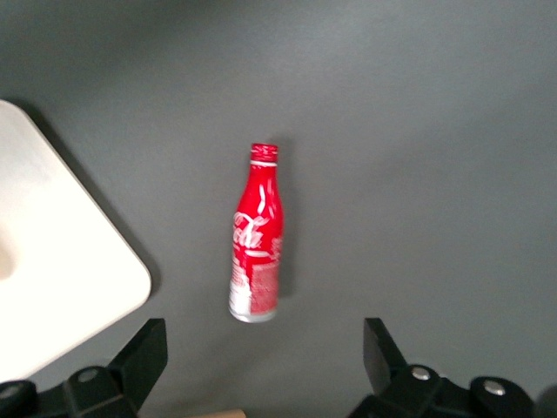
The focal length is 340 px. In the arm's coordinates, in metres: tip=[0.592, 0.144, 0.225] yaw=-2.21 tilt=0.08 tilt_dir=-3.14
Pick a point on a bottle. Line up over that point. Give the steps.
Bottle: pixel (258, 247)
Where the gripper would land: (264, 230)
Error right in the image ≈ -0.007 m
Error up in the image ≈ -0.018 m
Image right, in the arm's axes = (cos(yaw), sin(yaw)) = (cos(-2.21), sin(-2.21)) = (-0.597, -0.803)
Image up, in the arm's axes = (-sin(yaw), cos(yaw)) = (0.803, -0.597)
Move = error right × image right + error up × image up = -0.007 × (-0.597, -0.803) + (-0.018) × (0.803, -0.597) = (-0.010, 0.016) m
New position = tip + move = (0.592, 0.144) + (-0.010, 0.016) = (0.582, 0.160) m
Distance to move = √((-0.010)² + 0.016²) = 0.019 m
Lined up already (within 0.02 m)? 0.019 < 0.02, so yes
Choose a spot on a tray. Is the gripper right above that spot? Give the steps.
Tray: pixel (78, 287)
Where the gripper would land: (264, 230)
Error right in the image ≈ -0.218 m
Error up in the image ≈ -0.075 m
Image right, in the arm's axes = (cos(yaw), sin(yaw)) = (cos(-2.21), sin(-2.21)) = (-0.597, -0.803)
Image up, in the arm's axes = (-sin(yaw), cos(yaw)) = (0.803, -0.597)
Move = error right × image right + error up × image up = -0.218 × (-0.597, -0.803) + (-0.075) × (0.803, -0.597) = (0.070, 0.220) m
New position = tip + move = (0.592, 0.144) + (0.070, 0.220) = (0.662, 0.364) m
Distance to move = √(0.070² + 0.220²) = 0.231 m
Lined up (within 0.02 m)? 0.231 ≥ 0.02, so no
